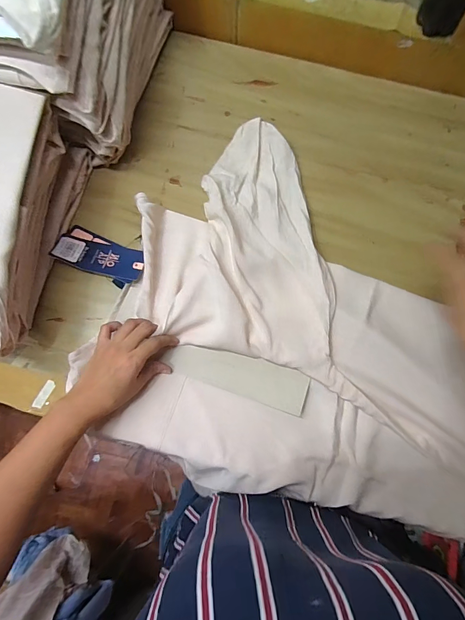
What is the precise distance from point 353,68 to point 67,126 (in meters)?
0.439

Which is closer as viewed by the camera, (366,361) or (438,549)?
(366,361)

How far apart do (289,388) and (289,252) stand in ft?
0.568

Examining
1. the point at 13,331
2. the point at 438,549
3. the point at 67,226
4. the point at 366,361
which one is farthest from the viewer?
the point at 438,549

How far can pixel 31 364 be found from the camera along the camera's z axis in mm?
410

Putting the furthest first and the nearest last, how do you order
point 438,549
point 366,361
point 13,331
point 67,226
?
1. point 438,549
2. point 67,226
3. point 366,361
4. point 13,331

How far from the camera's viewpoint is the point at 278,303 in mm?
419

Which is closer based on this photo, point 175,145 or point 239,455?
point 239,455

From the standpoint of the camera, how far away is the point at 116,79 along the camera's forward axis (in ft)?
1.286

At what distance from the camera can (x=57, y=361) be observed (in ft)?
1.361

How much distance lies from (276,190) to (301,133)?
109 mm

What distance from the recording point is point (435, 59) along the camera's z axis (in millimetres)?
489

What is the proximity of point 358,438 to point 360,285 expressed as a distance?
0.622 ft

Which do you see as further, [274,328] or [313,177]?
[313,177]

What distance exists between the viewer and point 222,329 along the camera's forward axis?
39.7 cm

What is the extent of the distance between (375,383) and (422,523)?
0.532 ft

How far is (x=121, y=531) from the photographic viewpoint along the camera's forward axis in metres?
1.133

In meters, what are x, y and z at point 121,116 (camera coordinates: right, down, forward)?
(-0.136, -0.236, 0.407)

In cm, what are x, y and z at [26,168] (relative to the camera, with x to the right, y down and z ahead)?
(-21.4, -14.8, 34.7)

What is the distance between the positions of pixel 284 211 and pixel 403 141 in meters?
0.218

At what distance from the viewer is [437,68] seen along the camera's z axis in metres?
0.500

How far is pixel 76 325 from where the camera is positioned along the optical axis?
1.411 feet

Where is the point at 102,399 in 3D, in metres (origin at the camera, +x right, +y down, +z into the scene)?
(-0.138, 0.095, 0.355)
